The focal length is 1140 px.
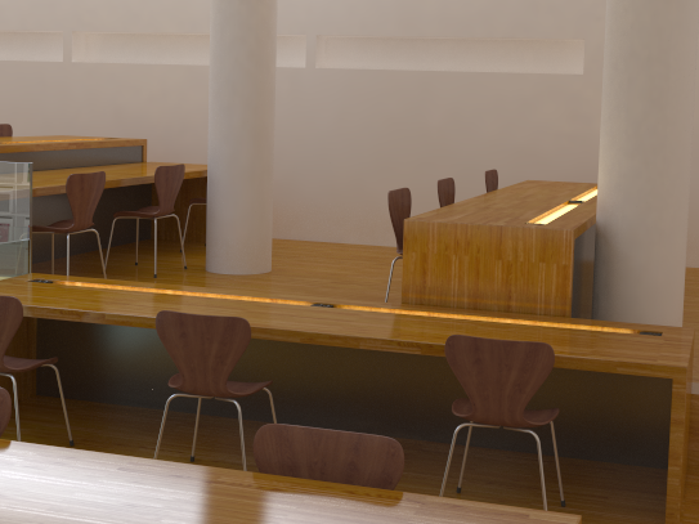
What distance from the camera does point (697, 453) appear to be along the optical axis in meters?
4.80

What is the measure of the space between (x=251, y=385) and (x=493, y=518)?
2143 millimetres

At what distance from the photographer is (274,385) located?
535cm

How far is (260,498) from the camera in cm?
261

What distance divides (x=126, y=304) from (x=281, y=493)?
246cm

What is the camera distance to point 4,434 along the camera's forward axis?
511 cm

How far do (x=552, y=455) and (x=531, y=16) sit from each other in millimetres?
4378

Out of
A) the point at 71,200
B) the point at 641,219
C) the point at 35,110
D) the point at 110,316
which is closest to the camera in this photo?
the point at 110,316

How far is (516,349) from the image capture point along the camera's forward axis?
156 inches

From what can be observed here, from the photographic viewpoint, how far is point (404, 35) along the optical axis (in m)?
8.73

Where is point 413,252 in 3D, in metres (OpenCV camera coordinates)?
(0.29, -0.04, 5.11)

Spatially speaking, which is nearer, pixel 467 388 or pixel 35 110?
pixel 467 388

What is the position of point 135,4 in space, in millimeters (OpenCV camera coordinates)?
(-1768, -2133, 9438)

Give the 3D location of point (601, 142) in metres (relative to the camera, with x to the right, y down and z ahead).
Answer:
(1.19, -0.56, 5.32)

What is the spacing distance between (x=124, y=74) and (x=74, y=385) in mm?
4453

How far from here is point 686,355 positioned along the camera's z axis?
4.19 metres

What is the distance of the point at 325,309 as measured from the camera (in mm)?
4944

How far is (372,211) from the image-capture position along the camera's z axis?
899 centimetres

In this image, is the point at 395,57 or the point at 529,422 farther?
the point at 395,57

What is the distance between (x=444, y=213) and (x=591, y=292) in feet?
3.02

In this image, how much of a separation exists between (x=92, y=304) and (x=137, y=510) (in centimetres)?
251

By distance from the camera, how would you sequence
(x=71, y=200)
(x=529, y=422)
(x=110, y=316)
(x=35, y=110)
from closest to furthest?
1. (x=529, y=422)
2. (x=110, y=316)
3. (x=71, y=200)
4. (x=35, y=110)

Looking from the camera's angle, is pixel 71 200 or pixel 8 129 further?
pixel 8 129
